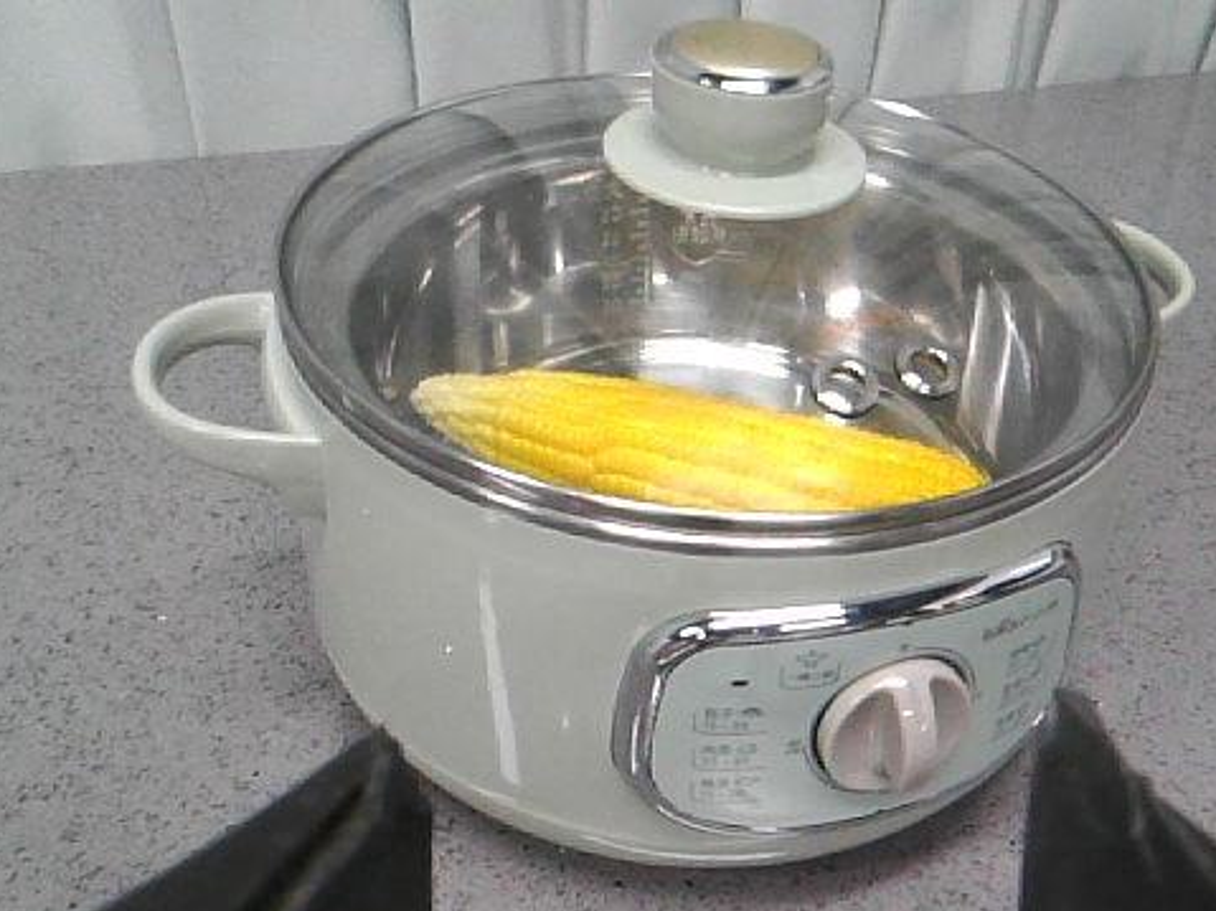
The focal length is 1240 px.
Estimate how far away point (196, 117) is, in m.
0.65
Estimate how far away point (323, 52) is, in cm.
65.2
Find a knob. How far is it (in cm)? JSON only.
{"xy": [894, 724], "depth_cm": 29.2}
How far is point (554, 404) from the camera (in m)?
0.35
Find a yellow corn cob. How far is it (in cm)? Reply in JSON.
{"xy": [623, 437], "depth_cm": 32.9}
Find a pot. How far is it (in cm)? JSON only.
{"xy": [651, 683], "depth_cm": 28.0}
